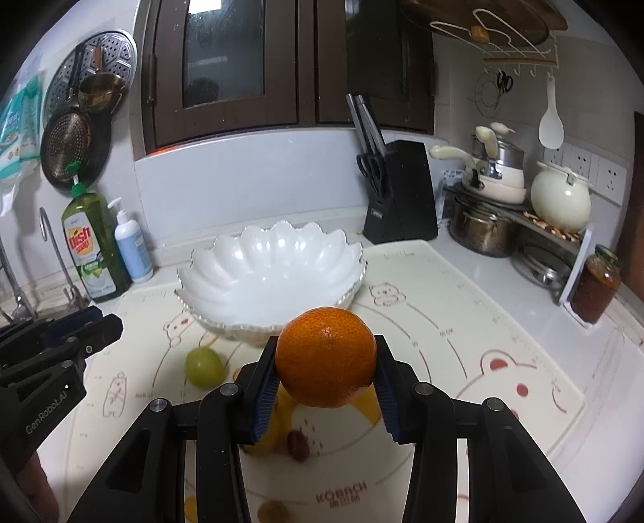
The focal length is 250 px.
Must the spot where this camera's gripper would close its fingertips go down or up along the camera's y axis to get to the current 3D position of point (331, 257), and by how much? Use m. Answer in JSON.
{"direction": "up", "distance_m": 0.070}

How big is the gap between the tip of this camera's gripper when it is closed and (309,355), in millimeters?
40

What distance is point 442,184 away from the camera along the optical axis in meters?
0.544

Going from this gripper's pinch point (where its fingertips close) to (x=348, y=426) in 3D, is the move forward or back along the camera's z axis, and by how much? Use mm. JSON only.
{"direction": "forward", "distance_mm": 83}

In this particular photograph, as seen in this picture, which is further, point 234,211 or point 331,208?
point 331,208

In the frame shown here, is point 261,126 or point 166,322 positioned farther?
point 261,126

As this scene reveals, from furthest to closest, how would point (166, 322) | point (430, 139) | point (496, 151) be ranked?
point (430, 139) → point (496, 151) → point (166, 322)

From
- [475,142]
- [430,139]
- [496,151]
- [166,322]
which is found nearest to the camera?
[166,322]

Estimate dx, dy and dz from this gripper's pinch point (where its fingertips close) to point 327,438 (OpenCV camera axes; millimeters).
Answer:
(1, 118, 73)

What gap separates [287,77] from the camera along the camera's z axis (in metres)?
0.425

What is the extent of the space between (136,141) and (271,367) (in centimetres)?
56.6

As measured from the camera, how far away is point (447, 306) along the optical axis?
1.182ft

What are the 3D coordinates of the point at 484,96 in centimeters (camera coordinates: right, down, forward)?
(43.1, -48.8, 43.1)

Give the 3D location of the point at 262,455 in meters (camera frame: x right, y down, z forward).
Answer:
(-0.056, 0.159, 0.175)

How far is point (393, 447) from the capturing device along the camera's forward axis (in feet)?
0.621

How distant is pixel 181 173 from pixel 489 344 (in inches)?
24.45

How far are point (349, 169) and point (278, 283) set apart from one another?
311 mm

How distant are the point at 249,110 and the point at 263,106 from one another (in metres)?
0.032

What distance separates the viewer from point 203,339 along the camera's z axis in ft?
1.015

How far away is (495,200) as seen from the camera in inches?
17.42

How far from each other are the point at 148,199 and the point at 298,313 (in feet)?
1.333

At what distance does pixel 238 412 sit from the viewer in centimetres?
6.7

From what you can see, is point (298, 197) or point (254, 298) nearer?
point (254, 298)

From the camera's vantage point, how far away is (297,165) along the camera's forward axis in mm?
489

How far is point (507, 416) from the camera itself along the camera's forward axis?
53 millimetres

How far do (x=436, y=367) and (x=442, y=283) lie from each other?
19.3 cm

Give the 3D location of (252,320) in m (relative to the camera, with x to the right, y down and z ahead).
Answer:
(-0.101, 0.061, 0.330)
